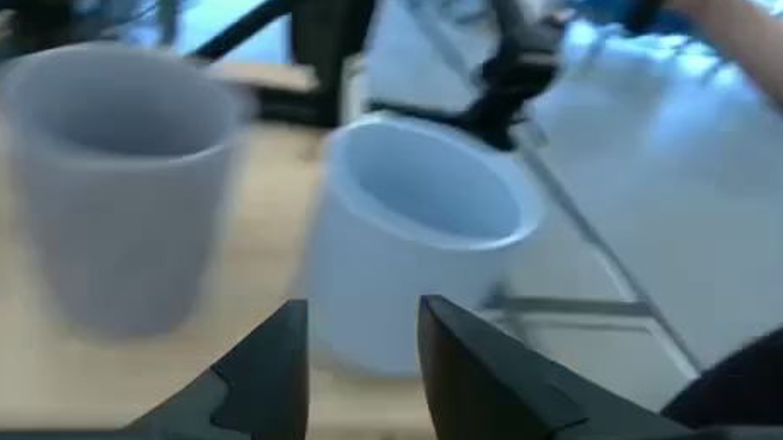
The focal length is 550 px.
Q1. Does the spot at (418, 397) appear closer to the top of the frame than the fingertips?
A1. Nope.

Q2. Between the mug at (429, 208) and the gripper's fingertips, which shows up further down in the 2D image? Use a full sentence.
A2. The gripper's fingertips are further down in the 2D image.

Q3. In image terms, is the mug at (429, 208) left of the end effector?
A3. nope

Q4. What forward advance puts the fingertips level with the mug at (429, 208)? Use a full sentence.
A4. Along the tool axis, the mug at (429, 208) sits beyond the tool tip by 15.0 centimeters.

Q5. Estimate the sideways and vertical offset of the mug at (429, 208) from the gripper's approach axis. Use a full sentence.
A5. To center the mug at (429, 208) on the tool axis, the gripper moves 4.4 centimeters to the right and 2.6 centimeters down.

